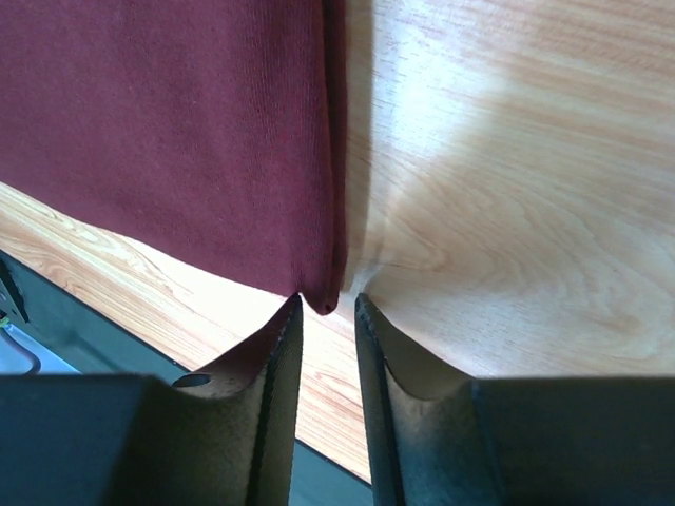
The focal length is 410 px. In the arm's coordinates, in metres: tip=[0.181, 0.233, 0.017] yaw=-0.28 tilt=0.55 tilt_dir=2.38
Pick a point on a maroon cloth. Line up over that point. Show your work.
Maroon cloth: at (176, 123)
Going straight down, the gripper lands at: (330, 305)
Error right in the image ≈ -0.061 m
Error up in the image ≈ 0.057 m
Image right, in the arm's axes = (cos(yaw), sin(yaw)) = (cos(-0.28), sin(-0.28)) = (0.961, -0.276)
Image up, in the arm's axes = (-sin(yaw), cos(yaw)) = (0.276, 0.961)
Move = error right × image right + error up × image up = -0.061 × (0.961, -0.276) + 0.057 × (0.276, 0.961) = (-0.043, 0.072) m
New position = tip + move = (0.181, 0.233) + (-0.043, 0.072) = (0.138, 0.305) m
Length of the move = √((-0.043)² + 0.072²) = 0.084 m
Lined up to begin with (within 0.02 m)? 0.084 ≥ 0.02, so no
